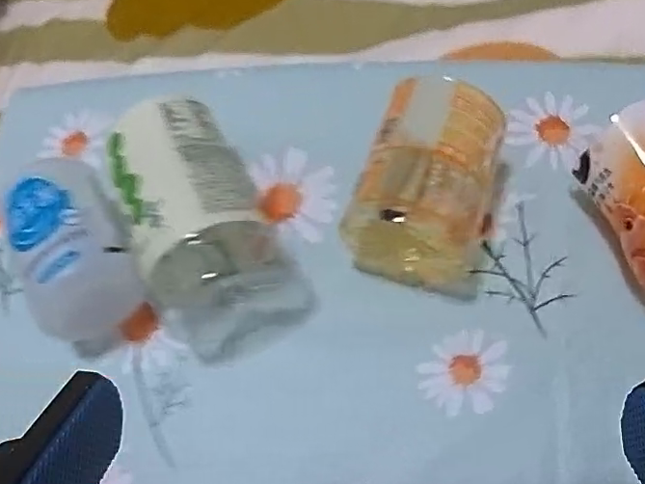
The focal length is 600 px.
<question>With x set to the yellow cup's center column, would img[:, :x] contain the green-and-white label at (196, 218)'s center? Format: JSON</question>
<answer>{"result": "yes"}</answer>
<question>If this photo were mirrored left-to-right, would the yellow cup then appear to the left of the green-and-white label at (196, 218)? Format: JSON</question>
<answer>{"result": "yes"}</answer>
<question>Suppose the planner flips the frame vertically. Which side, right or left, holds the blue label at (60, 247)? Format: JSON</question>
<answer>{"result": "left"}</answer>
